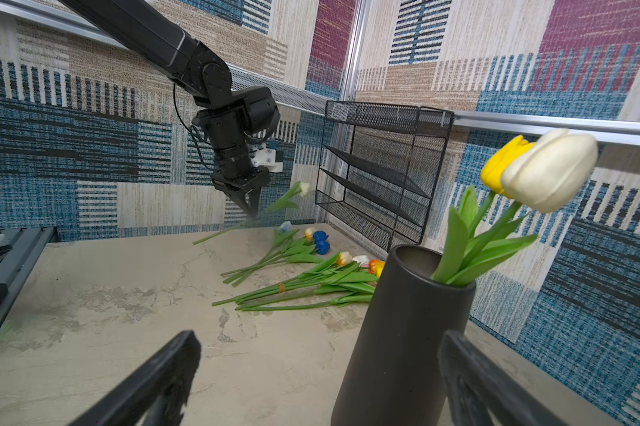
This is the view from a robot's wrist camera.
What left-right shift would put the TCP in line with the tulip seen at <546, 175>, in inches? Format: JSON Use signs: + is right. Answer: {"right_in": 5.0}
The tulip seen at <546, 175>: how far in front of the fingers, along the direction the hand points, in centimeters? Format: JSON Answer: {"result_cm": 6.8}
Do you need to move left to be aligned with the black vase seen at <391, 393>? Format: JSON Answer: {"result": false}
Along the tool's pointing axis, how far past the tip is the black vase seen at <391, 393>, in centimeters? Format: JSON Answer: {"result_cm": 5.9}
